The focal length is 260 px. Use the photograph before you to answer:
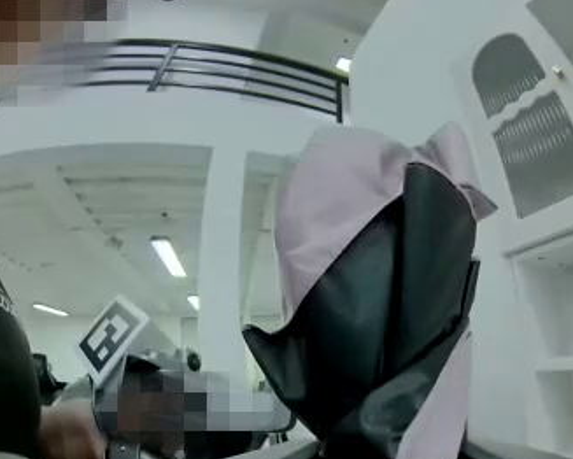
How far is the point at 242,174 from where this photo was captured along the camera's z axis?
188.1 cm

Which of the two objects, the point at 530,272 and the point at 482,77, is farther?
the point at 482,77

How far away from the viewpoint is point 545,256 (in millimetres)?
403

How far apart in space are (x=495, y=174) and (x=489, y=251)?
1.229 feet

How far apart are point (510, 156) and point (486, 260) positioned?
44.2 cm

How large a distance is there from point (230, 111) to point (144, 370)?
2178 millimetres

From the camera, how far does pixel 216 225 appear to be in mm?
1698

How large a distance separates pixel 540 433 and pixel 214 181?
197.7cm

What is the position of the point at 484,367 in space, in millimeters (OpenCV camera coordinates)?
(683, 472, 662)

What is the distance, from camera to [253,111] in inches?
84.84

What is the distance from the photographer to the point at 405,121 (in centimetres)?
145.8

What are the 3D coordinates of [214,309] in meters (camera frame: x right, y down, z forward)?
(-0.413, 0.420, 1.484)

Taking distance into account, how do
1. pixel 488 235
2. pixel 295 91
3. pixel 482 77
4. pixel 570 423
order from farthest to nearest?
pixel 295 91 > pixel 488 235 > pixel 482 77 > pixel 570 423

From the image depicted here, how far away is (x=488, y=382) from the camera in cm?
62.8

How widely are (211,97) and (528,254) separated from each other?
2327 millimetres

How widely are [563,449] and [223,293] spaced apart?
1632mm

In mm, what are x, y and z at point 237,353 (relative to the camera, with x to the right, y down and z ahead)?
(-297, 644, 1382)

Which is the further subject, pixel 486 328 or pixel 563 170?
pixel 486 328

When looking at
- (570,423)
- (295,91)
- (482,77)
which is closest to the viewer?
(570,423)

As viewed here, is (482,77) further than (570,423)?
Yes

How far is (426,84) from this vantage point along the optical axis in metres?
1.30

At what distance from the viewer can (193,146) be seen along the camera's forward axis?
6.300ft

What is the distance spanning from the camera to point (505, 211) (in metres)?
0.48
